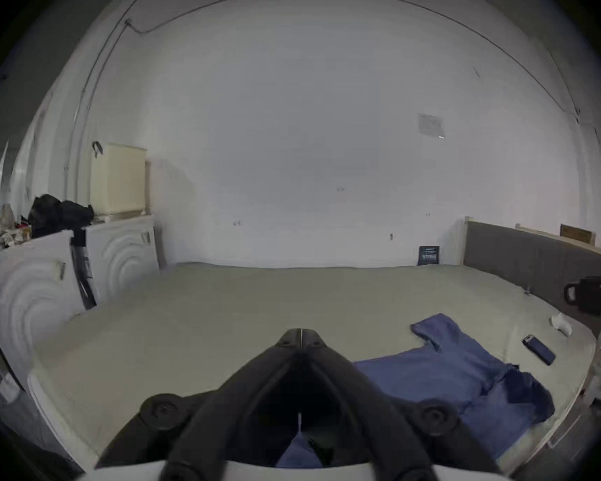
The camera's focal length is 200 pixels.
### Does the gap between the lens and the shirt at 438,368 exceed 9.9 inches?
yes

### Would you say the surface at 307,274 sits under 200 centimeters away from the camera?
yes

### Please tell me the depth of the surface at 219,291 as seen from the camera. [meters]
0.781 meters

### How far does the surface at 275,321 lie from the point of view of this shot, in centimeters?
57.6 centimeters

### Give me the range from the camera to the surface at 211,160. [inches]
45.3 inches

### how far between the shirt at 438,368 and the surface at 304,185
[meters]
1.086 meters

